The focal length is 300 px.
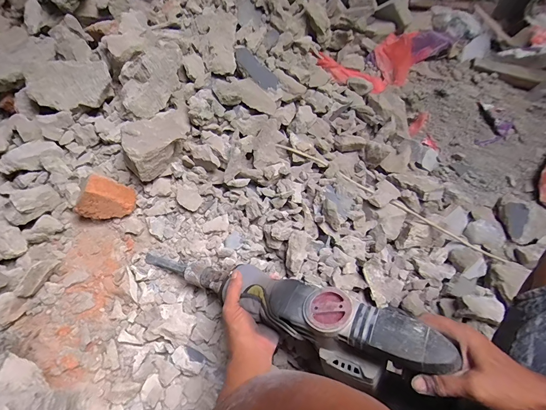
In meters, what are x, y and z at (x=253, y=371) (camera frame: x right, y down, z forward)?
(-0.027, 0.233, 0.422)

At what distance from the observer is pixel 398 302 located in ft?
2.29

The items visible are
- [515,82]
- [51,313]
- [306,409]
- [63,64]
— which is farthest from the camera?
[515,82]

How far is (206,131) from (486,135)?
90.5 centimetres

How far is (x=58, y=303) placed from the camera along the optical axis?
0.58 metres

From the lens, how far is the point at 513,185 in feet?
3.08

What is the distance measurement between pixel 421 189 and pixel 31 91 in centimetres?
99.1

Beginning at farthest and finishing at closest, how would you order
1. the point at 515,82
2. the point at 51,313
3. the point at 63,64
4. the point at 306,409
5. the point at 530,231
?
the point at 515,82
the point at 530,231
the point at 63,64
the point at 51,313
the point at 306,409

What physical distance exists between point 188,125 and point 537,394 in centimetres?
75.1

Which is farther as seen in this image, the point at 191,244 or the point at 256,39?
the point at 256,39

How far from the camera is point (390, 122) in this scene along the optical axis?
92.4cm

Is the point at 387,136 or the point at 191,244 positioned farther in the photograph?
the point at 387,136

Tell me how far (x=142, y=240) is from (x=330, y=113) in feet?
2.11

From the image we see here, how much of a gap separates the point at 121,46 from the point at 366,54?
842 millimetres

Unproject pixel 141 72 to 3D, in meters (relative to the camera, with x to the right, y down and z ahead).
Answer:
(-0.307, -0.309, 0.700)

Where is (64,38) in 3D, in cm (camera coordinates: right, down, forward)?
(-53.5, -42.6, 77.1)

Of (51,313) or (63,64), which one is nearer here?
(51,313)

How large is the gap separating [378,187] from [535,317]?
1.452 ft

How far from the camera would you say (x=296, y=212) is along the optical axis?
0.67m

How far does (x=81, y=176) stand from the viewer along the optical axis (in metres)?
0.66

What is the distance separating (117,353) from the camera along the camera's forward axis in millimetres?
545

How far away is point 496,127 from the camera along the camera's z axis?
100.4 centimetres

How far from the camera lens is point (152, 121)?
667 millimetres
